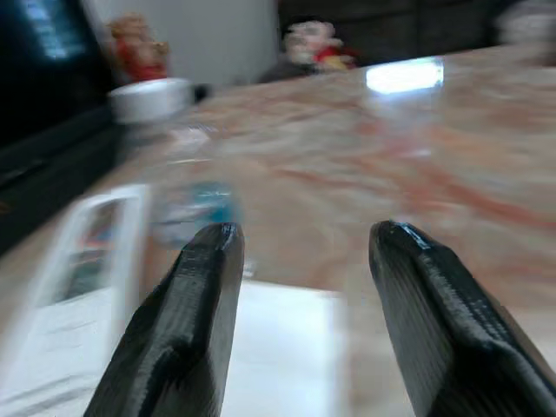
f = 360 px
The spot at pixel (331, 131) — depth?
48.4 cm
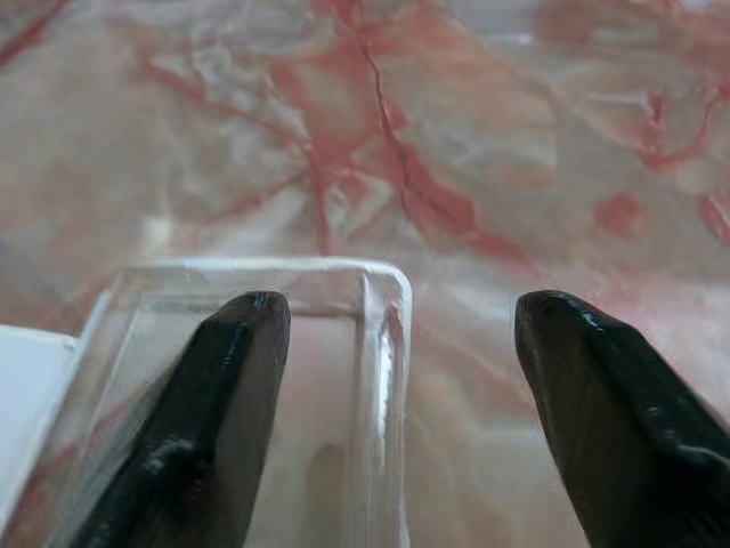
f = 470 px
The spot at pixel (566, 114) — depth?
24.8 cm
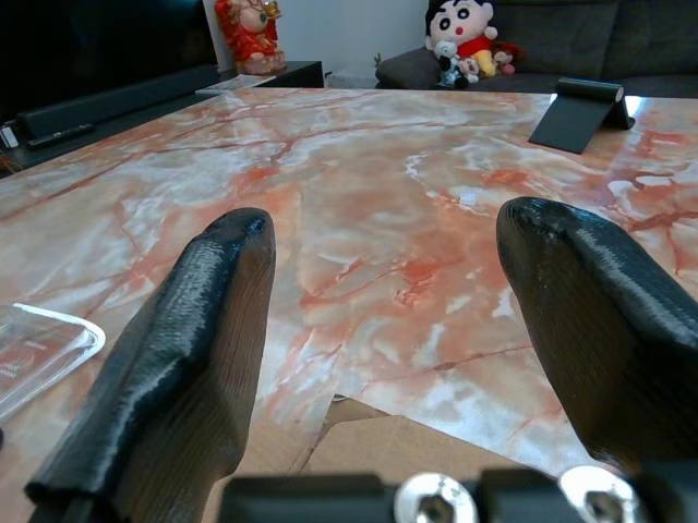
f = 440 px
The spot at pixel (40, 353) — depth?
29.7 cm
